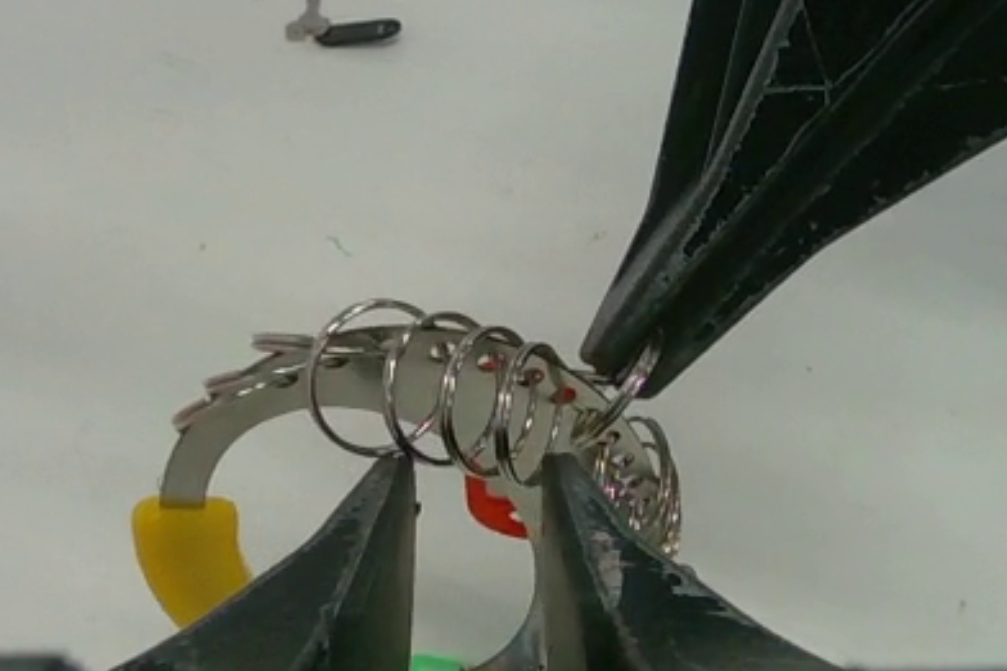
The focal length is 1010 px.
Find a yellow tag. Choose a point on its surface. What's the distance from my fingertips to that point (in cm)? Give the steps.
Where the fingertips would meet: pixel (474, 474), depth ≈ 14.9 cm
Yellow tag: pixel (193, 564), depth ≈ 17.0 cm
Ahead = object depth − fingertip depth = 17.0 − 14.9 = 2.1 cm
Right of the fingertips ≈ -4.8 cm
Down from the fingertips ≈ 1.8 cm
Total distance = √(ahead² + right² + down²) = √(2.1² + (-4.8)² + 1.8²) = 5.5 cm
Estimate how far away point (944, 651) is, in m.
0.306
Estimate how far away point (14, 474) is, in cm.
34.2
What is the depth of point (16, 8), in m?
0.564
